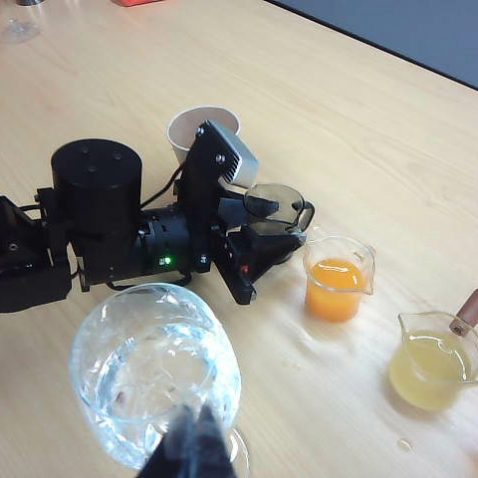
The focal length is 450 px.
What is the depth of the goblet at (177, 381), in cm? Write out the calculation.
Physical size ≈ 7.7 cm
Endpoints: (75, 391), (239, 376)
Size in the image = sqrt((239 - 75)^2 + (391 - 376)^2) = 165 px
Distance = focal length * physical size / size in the image = 450 * 7.7 / 165 = 21.0 cm
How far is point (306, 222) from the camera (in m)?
0.44
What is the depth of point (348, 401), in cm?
37.1
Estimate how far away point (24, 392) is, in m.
0.39
